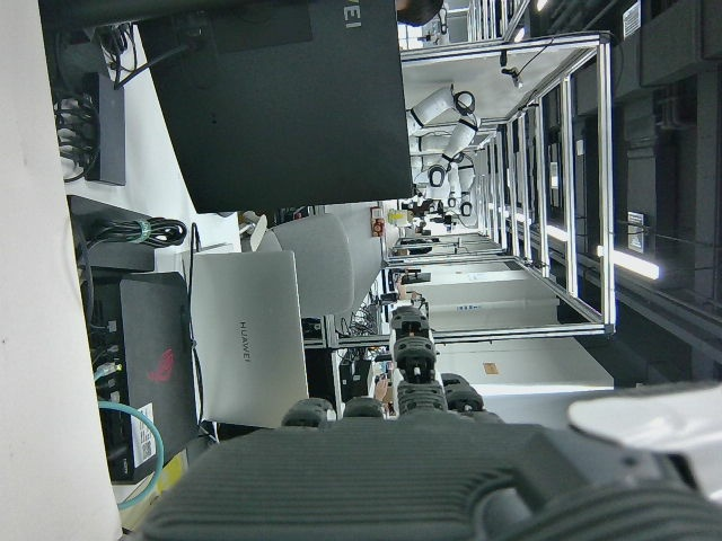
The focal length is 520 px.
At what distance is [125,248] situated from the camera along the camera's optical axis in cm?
70.0

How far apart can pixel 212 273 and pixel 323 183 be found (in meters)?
0.271

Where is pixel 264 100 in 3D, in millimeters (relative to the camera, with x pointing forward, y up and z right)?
(673, 224, -126)

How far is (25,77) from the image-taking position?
0.482 meters

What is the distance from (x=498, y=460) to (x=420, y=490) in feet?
0.049

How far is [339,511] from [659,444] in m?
0.048

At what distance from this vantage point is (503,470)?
0.083 m

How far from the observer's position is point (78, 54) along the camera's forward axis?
25.52 inches

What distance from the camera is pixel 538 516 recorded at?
6.4 cm

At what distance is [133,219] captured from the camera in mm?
658

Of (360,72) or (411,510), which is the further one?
(360,72)

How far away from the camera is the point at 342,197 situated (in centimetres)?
72.4

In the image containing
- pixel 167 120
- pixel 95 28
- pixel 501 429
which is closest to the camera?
pixel 501 429

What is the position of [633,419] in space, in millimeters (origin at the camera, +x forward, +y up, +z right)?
(81, -23, 42)

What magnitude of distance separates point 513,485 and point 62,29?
2.191 feet

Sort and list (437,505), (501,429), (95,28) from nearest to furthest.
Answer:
1. (437,505)
2. (501,429)
3. (95,28)

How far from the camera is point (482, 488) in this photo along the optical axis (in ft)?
0.258

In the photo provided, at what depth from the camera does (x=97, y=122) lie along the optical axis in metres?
0.637

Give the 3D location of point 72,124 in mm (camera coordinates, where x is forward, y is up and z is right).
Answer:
(621, 179, -345)

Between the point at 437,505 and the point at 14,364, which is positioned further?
the point at 14,364

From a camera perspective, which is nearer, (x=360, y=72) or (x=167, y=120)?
(x=360, y=72)

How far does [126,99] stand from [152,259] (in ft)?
0.755
